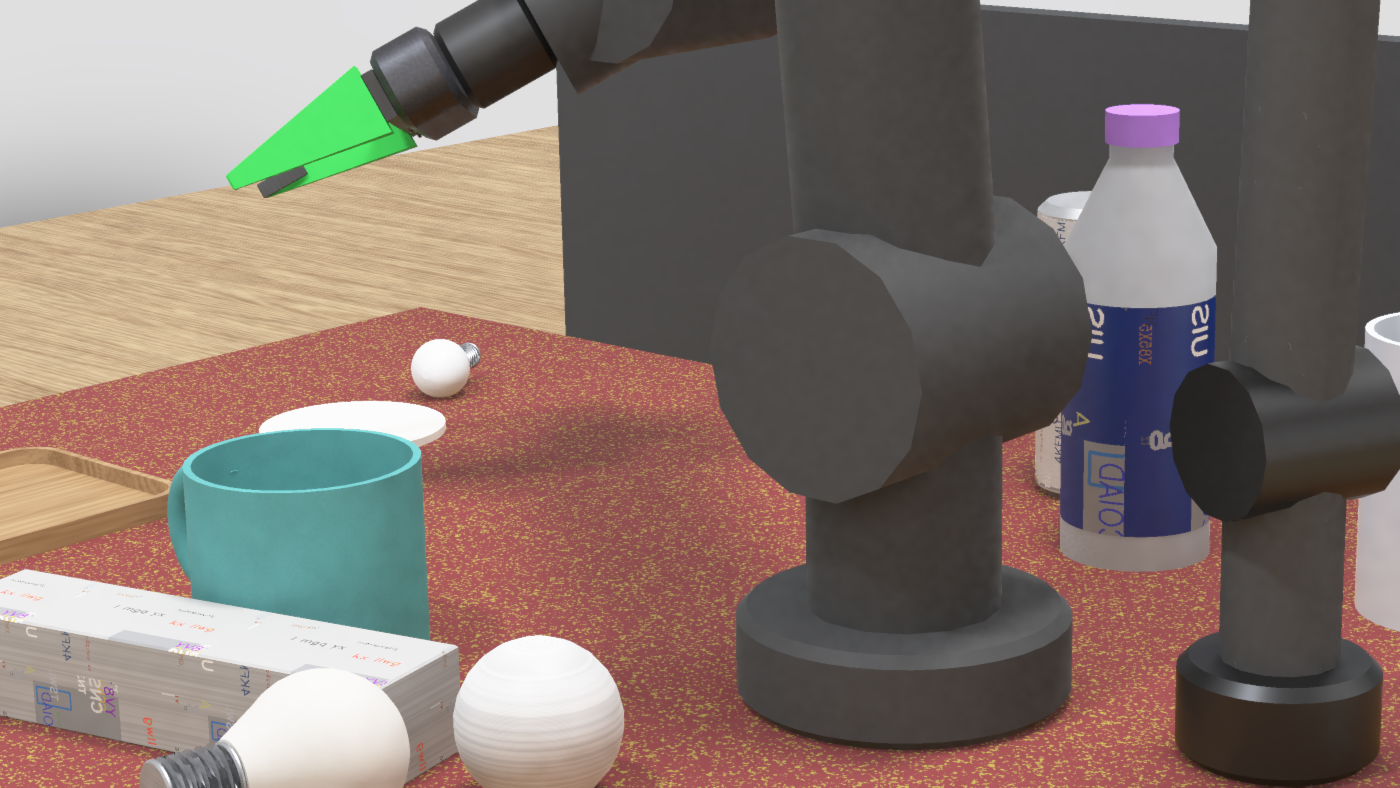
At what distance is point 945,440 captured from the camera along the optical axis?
941 millimetres

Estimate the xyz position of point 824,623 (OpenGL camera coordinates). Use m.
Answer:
(0.045, -0.082, -0.985)

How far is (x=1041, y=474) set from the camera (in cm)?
124.9

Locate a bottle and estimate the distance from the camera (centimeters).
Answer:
(1136, 353), 112.0 centimeters

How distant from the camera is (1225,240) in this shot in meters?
1.422

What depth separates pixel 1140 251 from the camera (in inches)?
43.76

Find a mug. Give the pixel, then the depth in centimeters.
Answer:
(307,533), 99.5 centimeters

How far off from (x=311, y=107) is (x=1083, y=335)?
0.364 meters

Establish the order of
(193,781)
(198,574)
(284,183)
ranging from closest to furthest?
(193,781), (198,574), (284,183)

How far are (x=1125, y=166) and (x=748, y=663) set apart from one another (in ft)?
0.913

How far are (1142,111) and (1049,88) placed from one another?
14.10 inches

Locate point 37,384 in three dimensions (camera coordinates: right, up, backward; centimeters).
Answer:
(-111.9, 1.6, -465.3)

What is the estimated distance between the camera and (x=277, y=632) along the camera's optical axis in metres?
0.975

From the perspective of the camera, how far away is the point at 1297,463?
0.893 meters

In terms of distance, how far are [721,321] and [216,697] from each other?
0.219m

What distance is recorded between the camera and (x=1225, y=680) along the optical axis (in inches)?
36.28

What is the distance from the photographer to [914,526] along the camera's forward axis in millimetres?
962

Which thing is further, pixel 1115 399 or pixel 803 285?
pixel 1115 399

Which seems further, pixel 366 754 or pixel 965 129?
pixel 965 129
